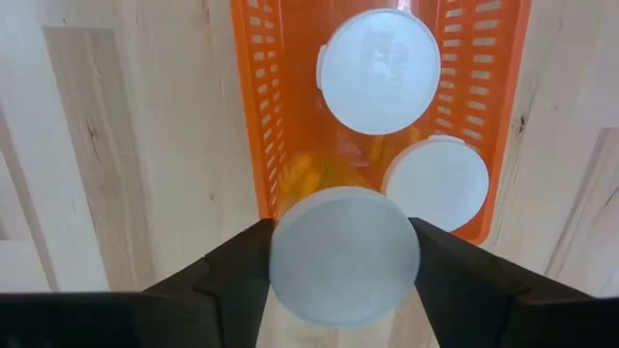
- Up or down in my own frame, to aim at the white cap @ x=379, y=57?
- up
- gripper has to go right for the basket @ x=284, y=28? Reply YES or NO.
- NO
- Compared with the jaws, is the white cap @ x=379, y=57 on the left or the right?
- right
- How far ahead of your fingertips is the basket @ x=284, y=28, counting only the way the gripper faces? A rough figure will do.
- 9cm
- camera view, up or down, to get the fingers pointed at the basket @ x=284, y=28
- up
